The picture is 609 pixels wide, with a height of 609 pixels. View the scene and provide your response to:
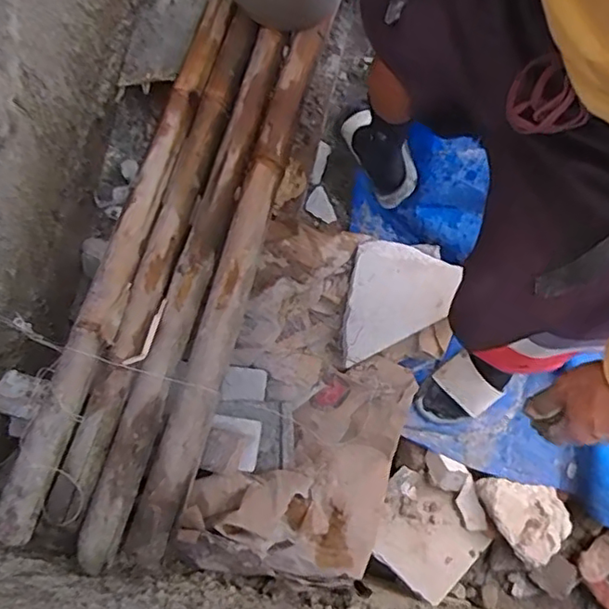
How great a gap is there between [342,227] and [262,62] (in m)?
0.373

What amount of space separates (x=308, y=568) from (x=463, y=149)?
0.777m

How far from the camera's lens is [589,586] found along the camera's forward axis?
116.9 centimetres

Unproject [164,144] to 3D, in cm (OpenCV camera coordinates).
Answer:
(-20.5, -23.5, 86.8)

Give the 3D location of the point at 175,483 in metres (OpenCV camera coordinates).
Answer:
(-0.164, 0.228, 0.755)

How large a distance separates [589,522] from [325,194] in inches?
32.48

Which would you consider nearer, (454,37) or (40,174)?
(454,37)

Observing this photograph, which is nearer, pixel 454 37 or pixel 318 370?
pixel 454 37

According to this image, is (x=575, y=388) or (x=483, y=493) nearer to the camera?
(x=575, y=388)

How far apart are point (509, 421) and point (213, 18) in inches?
34.57

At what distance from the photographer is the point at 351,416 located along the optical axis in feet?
3.502

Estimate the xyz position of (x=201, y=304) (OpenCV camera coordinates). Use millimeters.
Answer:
(-147, -1, 846)

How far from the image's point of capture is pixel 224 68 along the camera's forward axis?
93.0 centimetres

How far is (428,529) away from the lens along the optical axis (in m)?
1.043

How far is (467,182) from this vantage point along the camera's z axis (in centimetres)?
109.0

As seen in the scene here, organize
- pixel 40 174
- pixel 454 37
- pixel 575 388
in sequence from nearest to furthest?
pixel 575 388 → pixel 454 37 → pixel 40 174

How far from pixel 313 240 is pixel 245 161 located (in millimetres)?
257

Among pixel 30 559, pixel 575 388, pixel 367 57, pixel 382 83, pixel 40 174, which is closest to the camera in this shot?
pixel 575 388

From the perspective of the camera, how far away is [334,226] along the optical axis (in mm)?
1179

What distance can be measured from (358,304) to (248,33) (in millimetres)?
494

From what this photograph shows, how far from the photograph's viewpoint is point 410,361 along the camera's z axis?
1.141 metres

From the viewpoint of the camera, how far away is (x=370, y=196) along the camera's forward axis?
3.956 ft

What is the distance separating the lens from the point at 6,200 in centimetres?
89.4
